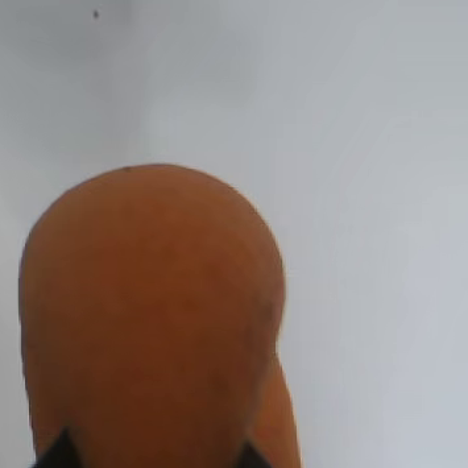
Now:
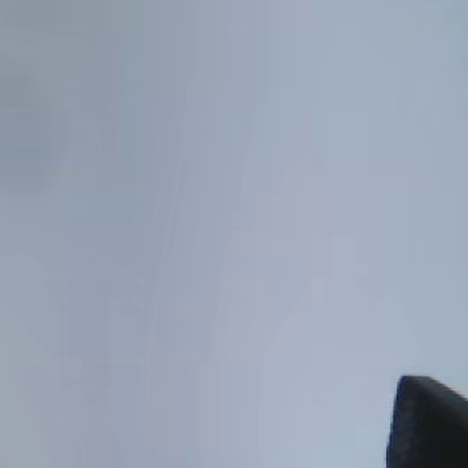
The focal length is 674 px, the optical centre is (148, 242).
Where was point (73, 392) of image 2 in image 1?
[78, 158]
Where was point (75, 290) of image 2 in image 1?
[67, 11]
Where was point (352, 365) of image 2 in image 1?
out of view
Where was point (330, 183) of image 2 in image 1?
out of view
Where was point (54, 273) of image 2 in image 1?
out of view
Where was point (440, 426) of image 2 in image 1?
on the gripper
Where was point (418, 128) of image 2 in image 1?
out of view
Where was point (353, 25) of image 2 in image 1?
out of view
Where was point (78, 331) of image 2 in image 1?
[77, 72]
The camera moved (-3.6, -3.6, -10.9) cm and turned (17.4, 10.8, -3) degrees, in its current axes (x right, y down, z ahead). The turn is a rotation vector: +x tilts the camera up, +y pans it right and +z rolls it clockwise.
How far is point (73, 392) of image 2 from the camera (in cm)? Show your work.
In image 1: (78, 158)
Lens distortion: small
With the camera's turn undone = (78, 158) rotated by (-17.4, -10.8, 3) degrees = (-57, 358)
Shift in x = -57 - 73 = -130 px
Pixels from centre = -57 - 148 = -205 px
Depth = (focal length · move right - pixels from centre · move ahead) / shift = (674 · (-3.6) - (-205) · (-10.9)) / (-130) = (-2426.4 - 2234.5) / (-130) = -4660.9 / (-130) = 35.9 cm
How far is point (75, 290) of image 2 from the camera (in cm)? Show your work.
In image 1: (67, 11)
Lens distortion: small
With the camera's turn undone = (67, 11) rotated by (-17.4, -10.8, 3) degrees = (-52, 213)
Shift in x = -52 - 75 = -127 px
Pixels from centre = -52 - 148 = -200 px
Depth = (focal length · move right - pixels from centre · move ahead) / shift = (674 · (-3.6) - (-200) · (-10.9)) / (-127) = (-2426.4 - 2180) / (-127) = -4606.4 / (-127) = 36.3 cm
